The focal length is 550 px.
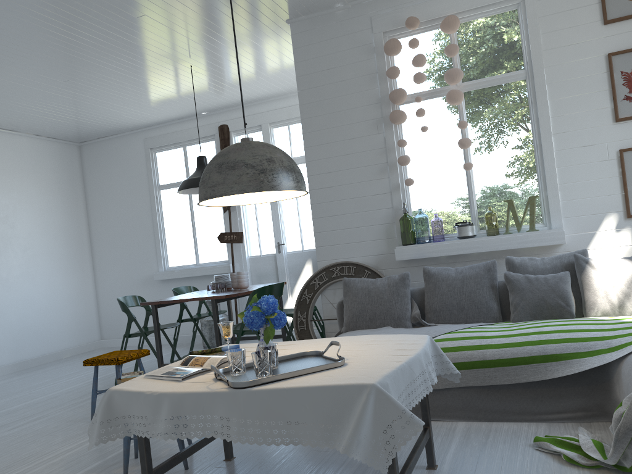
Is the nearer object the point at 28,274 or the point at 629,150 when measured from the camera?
the point at 629,150

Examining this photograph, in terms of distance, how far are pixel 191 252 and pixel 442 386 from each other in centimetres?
614

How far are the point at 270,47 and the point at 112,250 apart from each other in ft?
16.6

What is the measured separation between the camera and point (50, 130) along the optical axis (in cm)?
875

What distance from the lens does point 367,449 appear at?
223 cm

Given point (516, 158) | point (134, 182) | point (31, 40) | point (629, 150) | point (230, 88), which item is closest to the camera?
point (629, 150)

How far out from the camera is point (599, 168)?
4676 mm

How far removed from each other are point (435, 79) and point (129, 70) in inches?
144

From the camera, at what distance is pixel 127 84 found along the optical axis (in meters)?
7.02

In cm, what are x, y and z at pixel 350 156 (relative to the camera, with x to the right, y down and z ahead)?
(34, -91, 549)

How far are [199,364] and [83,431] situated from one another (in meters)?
2.28

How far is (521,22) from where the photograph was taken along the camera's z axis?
490cm

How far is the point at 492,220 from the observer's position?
12554 mm

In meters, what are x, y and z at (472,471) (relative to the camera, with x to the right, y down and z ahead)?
(0.84, 1.20, 2.94)

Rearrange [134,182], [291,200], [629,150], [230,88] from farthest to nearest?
[134,182], [291,200], [230,88], [629,150]

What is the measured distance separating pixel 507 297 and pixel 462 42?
2407 mm

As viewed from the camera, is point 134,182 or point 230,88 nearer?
point 230,88

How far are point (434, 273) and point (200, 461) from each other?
2.45 m

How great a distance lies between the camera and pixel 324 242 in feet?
18.5

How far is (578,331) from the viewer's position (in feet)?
12.1

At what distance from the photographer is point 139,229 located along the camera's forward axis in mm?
9380

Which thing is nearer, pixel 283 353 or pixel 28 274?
pixel 283 353

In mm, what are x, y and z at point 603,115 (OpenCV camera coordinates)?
(2446, -1115, 4650)
